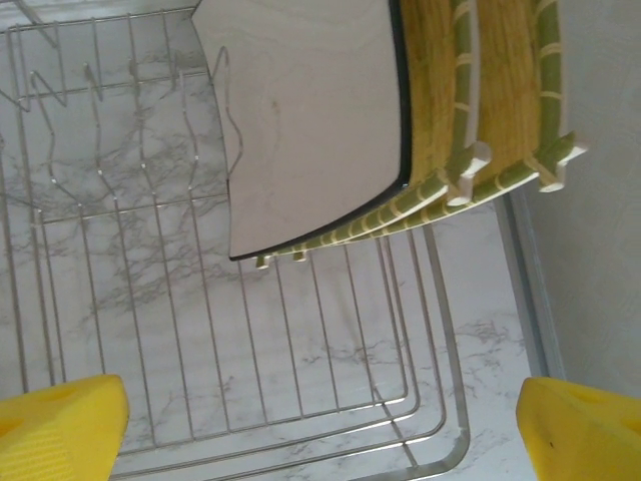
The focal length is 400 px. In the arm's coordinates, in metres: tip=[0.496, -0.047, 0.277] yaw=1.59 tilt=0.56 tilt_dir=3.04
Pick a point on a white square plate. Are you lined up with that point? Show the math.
White square plate: at (311, 111)
Going straight down, the gripper lands at: (302, 322)
Error right in the image ~ 0.001 m
Error up in the image ~ 0.117 m
Image right, in the arm's axes = (cos(yaw), sin(yaw)) = (cos(1.59), sin(1.59)) = (-0.019, 1.000)
Image up, in the arm's axes = (-sin(yaw), cos(yaw)) = (-1.000, -0.019)
Move = error right * image right + error up * image up = 0.001 * (-0.019, 1.000) + 0.117 * (-1.000, -0.019) = (-0.117, -0.001) m
New position = tip + move = (0.496, -0.047) + (-0.117, -0.001) = (0.379, -0.048) m
Length of the move = sqrt((-0.117)**2 + (-0.001)**2) = 0.117 m
Lined up (within 0.02 m)? 0.117 >= 0.02, so no
